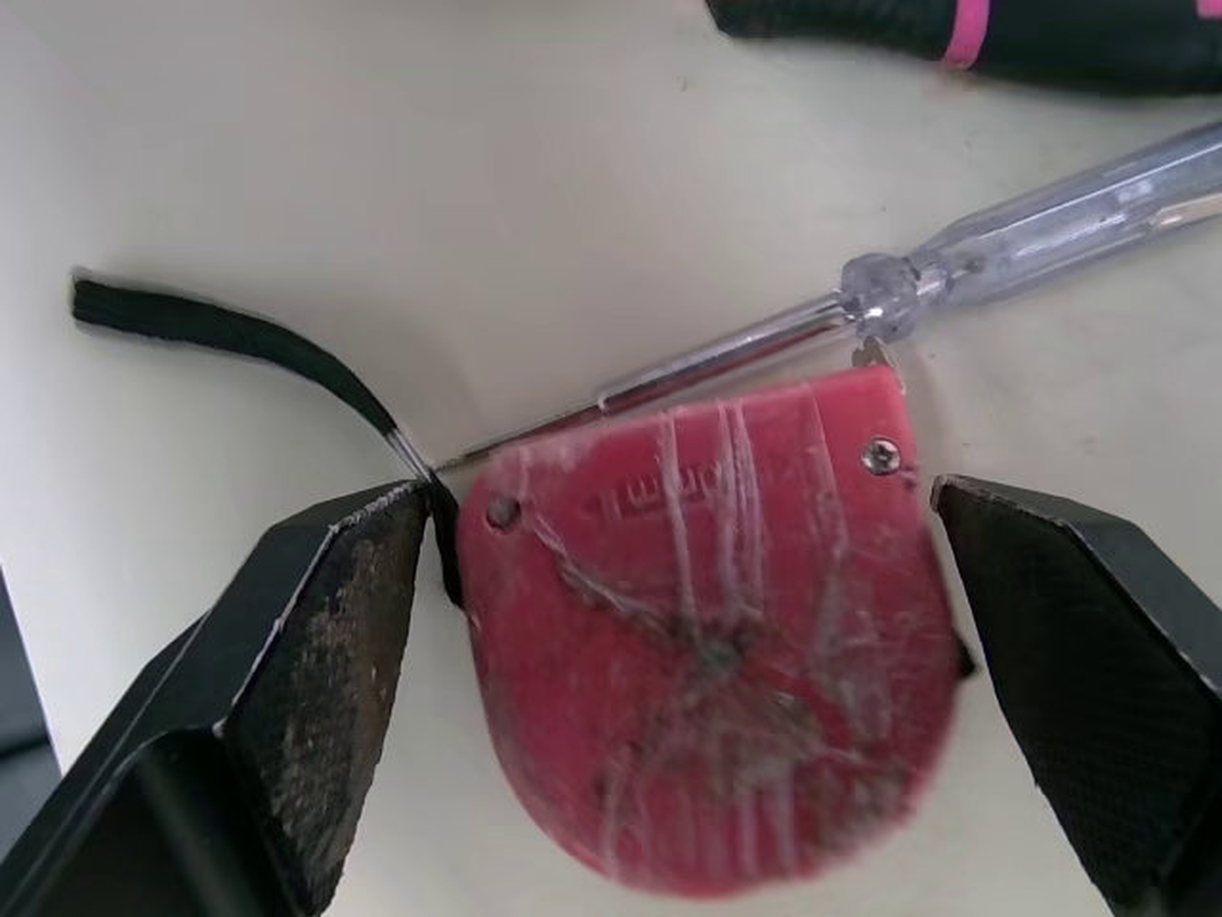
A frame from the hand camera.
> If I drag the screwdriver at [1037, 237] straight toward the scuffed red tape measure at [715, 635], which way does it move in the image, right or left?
left
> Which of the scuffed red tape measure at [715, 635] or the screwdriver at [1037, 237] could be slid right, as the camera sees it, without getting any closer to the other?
the screwdriver
